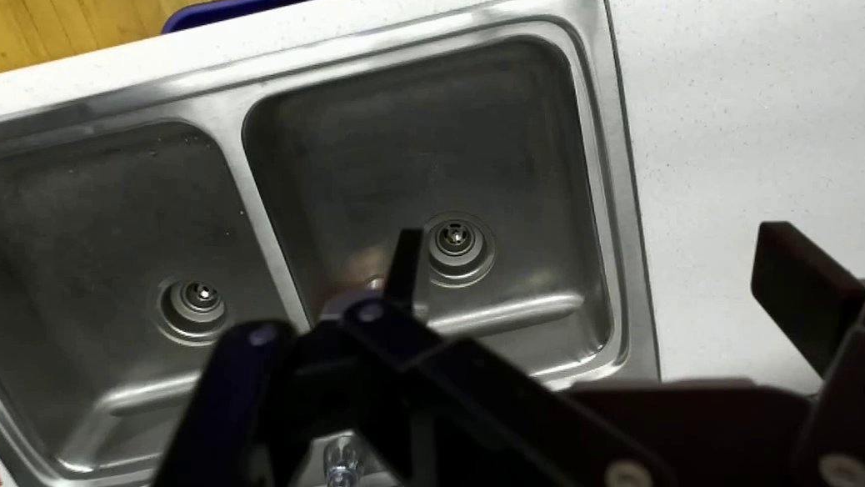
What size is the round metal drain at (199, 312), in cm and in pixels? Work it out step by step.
Physical span: about 10.7 cm
Edges: (151, 309), (230, 315)
Span in pixels = sqrt((230 - 151)^2 + (315 - 309)^2) = 79 px
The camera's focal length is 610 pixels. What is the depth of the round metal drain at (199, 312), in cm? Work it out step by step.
Depth = focal length * physical span / span in pixels = 610 * 10.7 / 79 = 82.6 cm
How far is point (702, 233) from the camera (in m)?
0.715
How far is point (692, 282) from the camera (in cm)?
73.8
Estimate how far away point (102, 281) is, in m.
0.832
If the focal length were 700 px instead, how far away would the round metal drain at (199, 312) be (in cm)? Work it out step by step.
Depth = focal length * physical span / span in pixels = 700 * 10.7 / 79 = 94.8 cm
